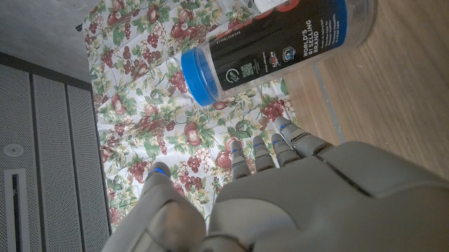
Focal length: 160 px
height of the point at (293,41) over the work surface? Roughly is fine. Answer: 69 mm.
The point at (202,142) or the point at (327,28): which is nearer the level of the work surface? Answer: The point at (327,28).
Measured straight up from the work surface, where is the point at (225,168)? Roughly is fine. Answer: 290 mm.
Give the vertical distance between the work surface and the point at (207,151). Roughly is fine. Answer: 338 mm.
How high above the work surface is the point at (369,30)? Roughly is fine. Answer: 0 mm.
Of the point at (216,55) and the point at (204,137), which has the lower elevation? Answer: The point at (216,55).
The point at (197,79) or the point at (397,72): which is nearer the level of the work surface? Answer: The point at (397,72).
